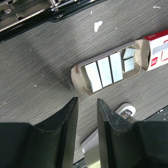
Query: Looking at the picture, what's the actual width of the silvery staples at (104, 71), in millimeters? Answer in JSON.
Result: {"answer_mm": 12}
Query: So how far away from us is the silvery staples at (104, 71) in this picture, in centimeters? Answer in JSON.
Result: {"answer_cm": 14.6}
